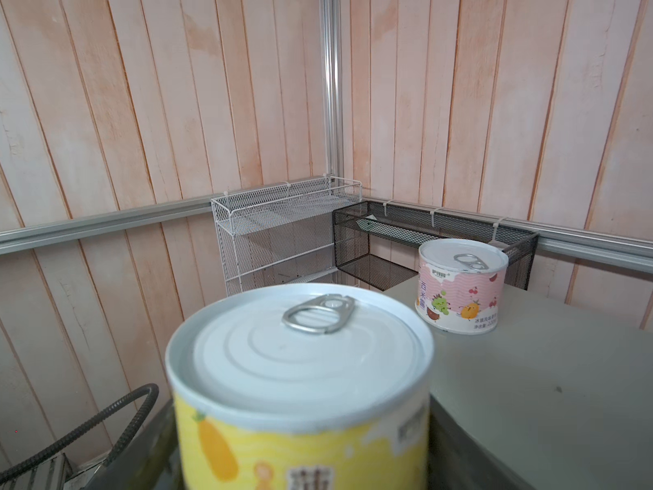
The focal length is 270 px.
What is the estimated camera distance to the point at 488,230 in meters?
0.473

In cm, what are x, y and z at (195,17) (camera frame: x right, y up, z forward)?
(-25.0, 40.6, 48.8)

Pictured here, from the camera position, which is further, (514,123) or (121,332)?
(121,332)

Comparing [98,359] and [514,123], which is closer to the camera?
[514,123]

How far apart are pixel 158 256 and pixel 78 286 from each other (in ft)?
0.473

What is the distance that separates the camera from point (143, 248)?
1.715 ft

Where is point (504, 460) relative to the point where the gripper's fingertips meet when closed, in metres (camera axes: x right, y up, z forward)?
(0.114, -0.068, 0.080)

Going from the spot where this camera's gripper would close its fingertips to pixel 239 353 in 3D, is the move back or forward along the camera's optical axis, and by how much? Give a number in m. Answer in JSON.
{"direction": "back", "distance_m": 0.017}

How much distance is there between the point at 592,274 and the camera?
434 mm

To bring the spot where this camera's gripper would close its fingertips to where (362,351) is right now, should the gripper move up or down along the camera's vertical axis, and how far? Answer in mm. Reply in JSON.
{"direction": "up", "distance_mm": 21}

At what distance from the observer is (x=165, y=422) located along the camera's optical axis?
0.070m

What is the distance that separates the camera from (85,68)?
410mm

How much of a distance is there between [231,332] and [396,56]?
63.8cm

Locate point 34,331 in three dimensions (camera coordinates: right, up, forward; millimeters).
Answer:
(-535, -149, 447)

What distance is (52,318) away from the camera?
1.506ft

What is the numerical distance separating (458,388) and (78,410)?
0.719m

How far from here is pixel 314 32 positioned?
0.635 meters

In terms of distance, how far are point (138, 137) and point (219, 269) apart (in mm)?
304

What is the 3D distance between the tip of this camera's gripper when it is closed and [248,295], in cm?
3.7

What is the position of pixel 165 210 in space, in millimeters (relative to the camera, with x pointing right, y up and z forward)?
(-318, 63, 505)

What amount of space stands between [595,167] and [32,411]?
1008 millimetres

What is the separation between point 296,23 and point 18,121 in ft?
1.822

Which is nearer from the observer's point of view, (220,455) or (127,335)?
(220,455)

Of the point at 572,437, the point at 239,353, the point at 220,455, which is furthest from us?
the point at 572,437

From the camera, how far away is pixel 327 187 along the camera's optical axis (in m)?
0.724

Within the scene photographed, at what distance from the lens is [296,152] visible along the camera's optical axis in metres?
0.679

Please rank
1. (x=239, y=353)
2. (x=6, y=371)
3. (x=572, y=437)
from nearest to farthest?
(x=239, y=353) < (x=572, y=437) < (x=6, y=371)
